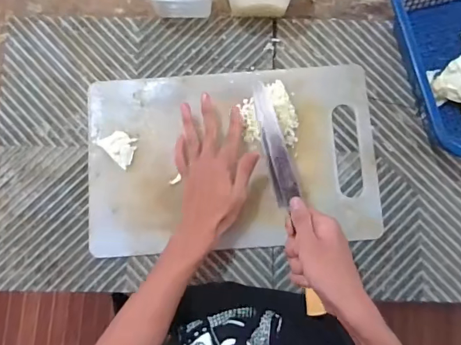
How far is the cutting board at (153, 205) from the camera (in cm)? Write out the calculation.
Edge pixels: (88, 172), (375, 153)
True span ≈ 40.3 cm
Span in pixels = √((375 − 88)² + (172 − 153)²) = 288 px
Focal length ≈ 430 px
Distance = focal length × true span ÷ span in pixels = 430 × 40.3 ÷ 288 = 60.2 cm
